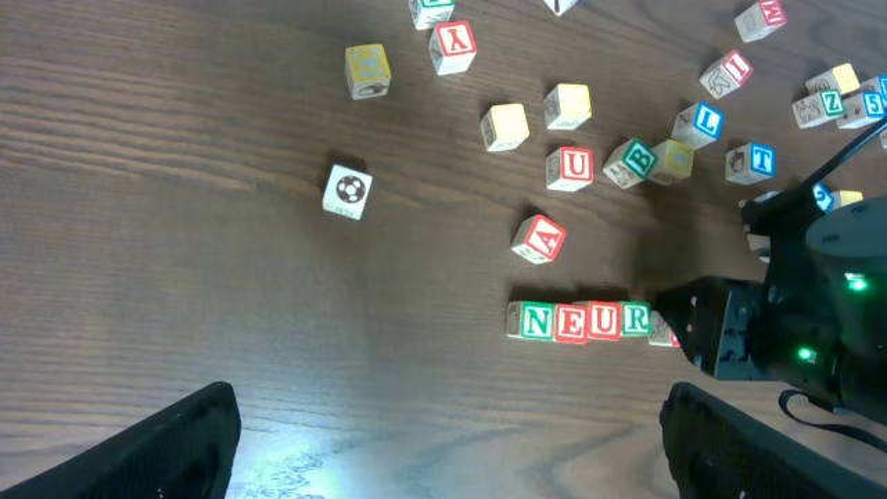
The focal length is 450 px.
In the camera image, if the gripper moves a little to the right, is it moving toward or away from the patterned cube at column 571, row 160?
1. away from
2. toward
2
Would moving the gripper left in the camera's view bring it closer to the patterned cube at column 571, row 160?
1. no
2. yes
1
